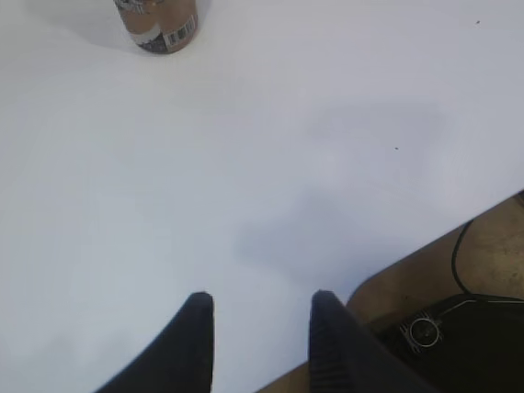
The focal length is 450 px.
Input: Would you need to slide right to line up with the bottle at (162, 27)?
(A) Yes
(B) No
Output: B
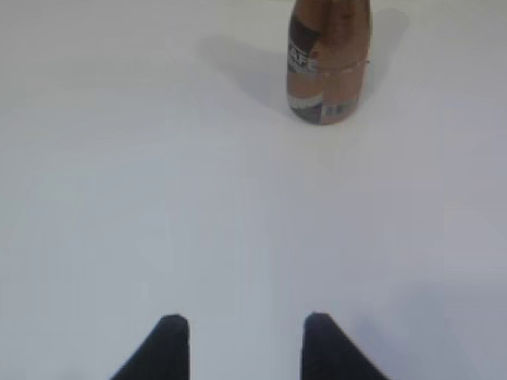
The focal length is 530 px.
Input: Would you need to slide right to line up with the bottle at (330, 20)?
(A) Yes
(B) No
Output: A
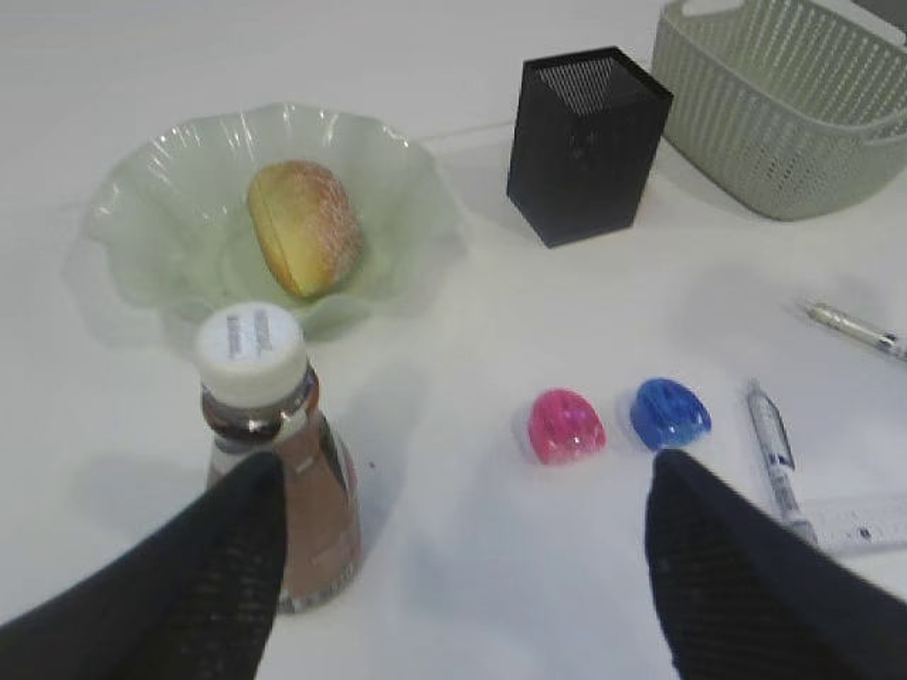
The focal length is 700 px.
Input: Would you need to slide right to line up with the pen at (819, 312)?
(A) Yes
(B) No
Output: A
